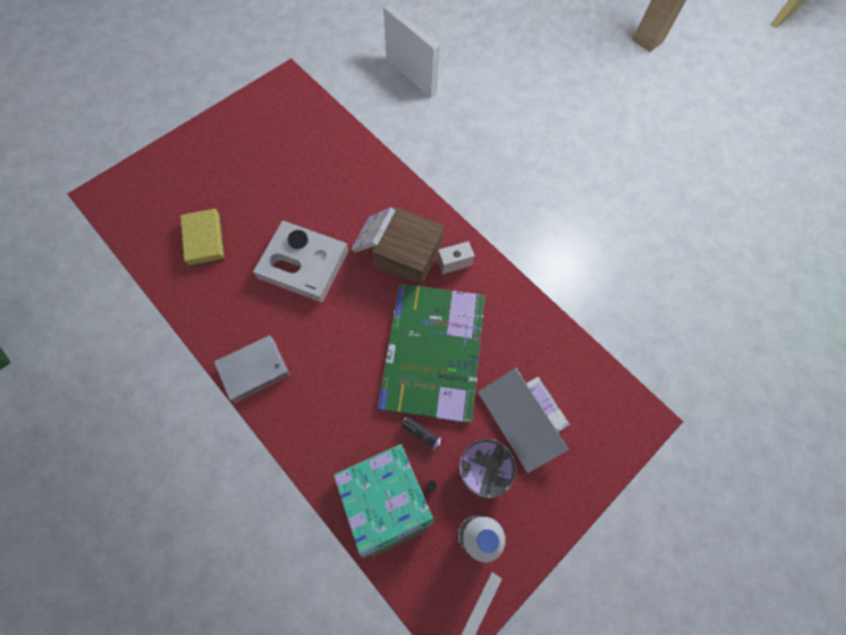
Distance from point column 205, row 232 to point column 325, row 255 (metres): 0.240
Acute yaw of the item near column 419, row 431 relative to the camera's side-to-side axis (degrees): 33
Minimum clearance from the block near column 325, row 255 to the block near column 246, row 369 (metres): 0.101
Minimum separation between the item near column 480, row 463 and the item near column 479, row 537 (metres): 0.029
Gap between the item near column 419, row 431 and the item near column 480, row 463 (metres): 0.045
